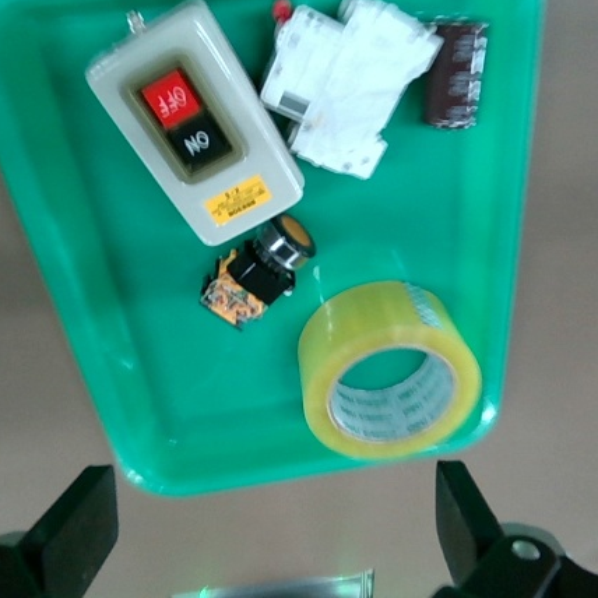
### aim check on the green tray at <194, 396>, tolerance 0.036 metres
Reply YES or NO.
NO.

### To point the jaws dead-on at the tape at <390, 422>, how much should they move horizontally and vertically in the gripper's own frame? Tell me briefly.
You'd move 0.063 metres right and 0.060 metres down.

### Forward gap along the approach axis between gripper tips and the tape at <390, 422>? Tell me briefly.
About 0.200 metres.

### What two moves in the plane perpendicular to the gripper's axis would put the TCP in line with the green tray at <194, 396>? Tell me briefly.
Go 0.072 metres left and 0.045 metres down.

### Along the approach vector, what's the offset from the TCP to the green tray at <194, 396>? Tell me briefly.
Approximately 0.208 metres.

